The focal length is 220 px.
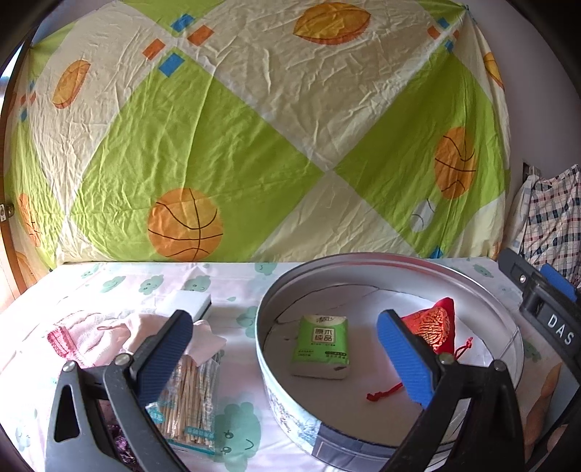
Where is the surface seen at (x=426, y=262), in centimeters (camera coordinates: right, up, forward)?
(20.1, -2.0, 26.6)

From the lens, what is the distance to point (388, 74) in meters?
0.269

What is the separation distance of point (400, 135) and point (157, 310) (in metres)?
0.476

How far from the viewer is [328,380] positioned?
0.175 metres

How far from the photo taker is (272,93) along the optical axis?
28.0cm

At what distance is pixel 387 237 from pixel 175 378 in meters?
0.418

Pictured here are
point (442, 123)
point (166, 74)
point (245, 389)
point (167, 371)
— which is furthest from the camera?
point (442, 123)

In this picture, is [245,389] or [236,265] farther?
[236,265]

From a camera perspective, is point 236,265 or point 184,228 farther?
point 236,265

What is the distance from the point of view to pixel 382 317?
10.2 cm

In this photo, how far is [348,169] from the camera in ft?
1.148

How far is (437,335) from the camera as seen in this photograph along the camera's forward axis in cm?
15.8

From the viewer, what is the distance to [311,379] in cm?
17.7

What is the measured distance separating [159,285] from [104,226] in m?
0.188

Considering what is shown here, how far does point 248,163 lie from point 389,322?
0.303 meters

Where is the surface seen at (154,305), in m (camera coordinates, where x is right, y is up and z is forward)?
(-0.195, -0.087, 0.286)

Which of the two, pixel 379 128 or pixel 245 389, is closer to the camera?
pixel 245 389

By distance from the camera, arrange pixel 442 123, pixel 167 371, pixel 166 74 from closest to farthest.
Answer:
pixel 167 371, pixel 166 74, pixel 442 123

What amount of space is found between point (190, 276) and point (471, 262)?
621mm

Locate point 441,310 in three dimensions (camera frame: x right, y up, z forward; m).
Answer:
(0.159, -0.063, 0.177)

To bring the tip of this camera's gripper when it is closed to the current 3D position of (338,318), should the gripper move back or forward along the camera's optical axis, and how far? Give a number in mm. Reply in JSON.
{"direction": "forward", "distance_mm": 90}

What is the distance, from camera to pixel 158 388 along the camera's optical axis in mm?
66

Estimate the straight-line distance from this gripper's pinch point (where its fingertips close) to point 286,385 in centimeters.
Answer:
9.7

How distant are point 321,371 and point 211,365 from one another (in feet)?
0.339

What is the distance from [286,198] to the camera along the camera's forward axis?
361 mm

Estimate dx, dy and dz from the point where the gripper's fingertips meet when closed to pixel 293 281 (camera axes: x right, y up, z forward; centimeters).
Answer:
(1.2, -0.5, 13.0)

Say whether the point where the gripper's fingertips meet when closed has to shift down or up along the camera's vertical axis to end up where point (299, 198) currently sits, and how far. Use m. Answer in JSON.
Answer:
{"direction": "up", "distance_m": 0.118}
